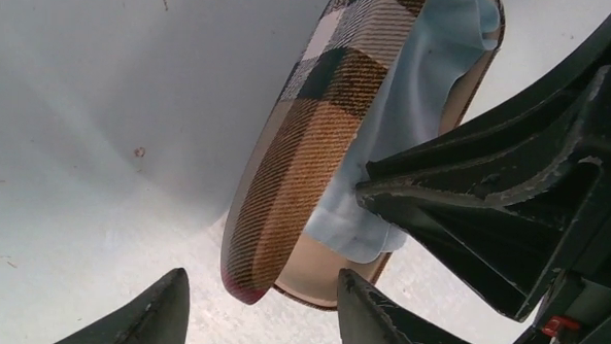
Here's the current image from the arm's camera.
| the pale blue cloth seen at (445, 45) ahead of fingertips along the tool axis | 102 mm |
| the brown plaid case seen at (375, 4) sideways distance from gripper | 32 mm to the right |
| the brown plaid case camera distance | 121 mm |
| lateral gap from the jaws to the pale blue cloth | 80 mm to the right |
